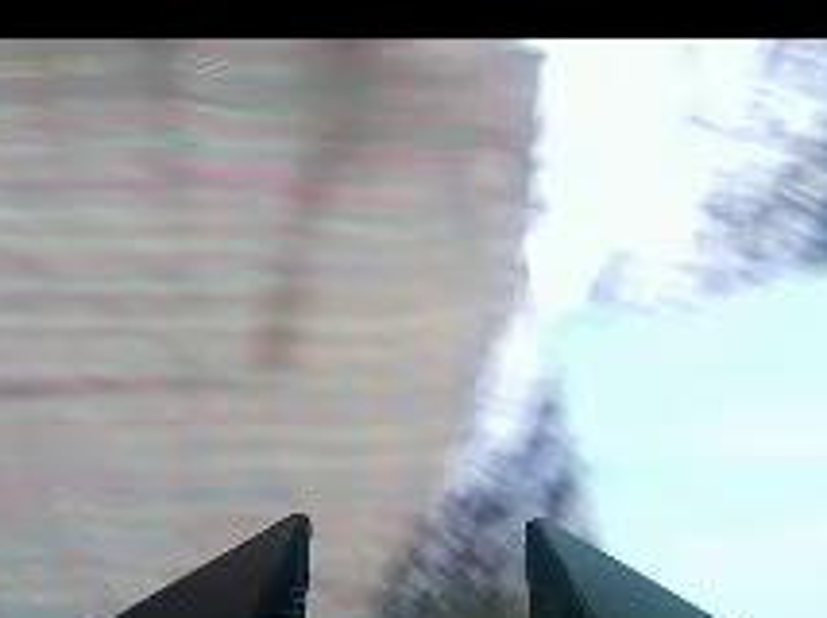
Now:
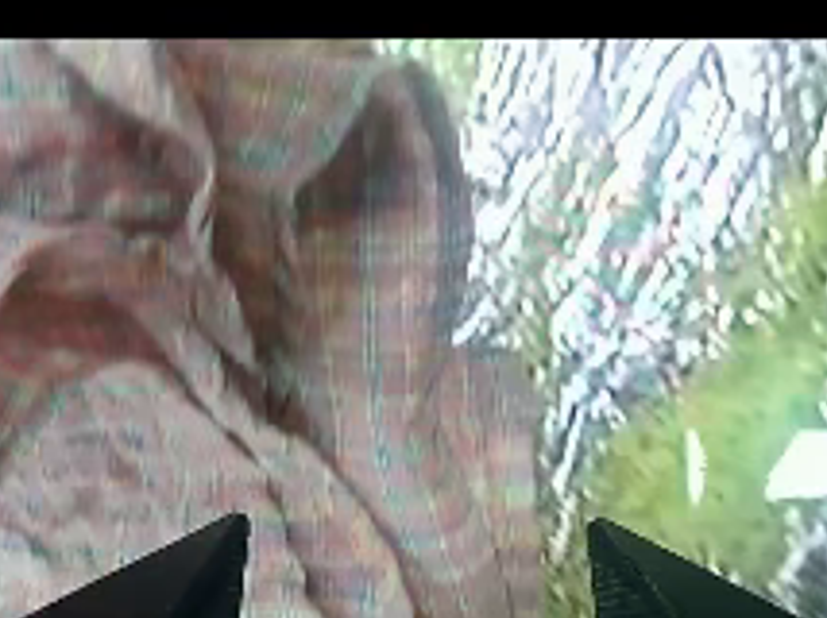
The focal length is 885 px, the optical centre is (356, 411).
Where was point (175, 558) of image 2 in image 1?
on the gripper
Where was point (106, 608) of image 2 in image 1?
on the gripper
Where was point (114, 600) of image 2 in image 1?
on the gripper
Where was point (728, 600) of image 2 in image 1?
on the gripper
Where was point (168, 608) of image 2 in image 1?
on the gripper
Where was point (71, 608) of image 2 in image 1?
on the gripper
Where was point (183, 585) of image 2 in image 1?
on the gripper
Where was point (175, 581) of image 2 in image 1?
on the gripper
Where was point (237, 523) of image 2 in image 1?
on the gripper
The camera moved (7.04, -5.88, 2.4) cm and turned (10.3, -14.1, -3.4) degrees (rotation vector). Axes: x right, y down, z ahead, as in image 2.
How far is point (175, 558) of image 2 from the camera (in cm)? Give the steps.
Same point in image 1: it moves with the camera, so can't triangulate
Depth by eye ≈ 14.3 cm
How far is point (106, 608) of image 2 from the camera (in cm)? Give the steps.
Same point in image 1: it moves with the camera, so can't triangulate
Depth by eye ≈ 12.1 cm
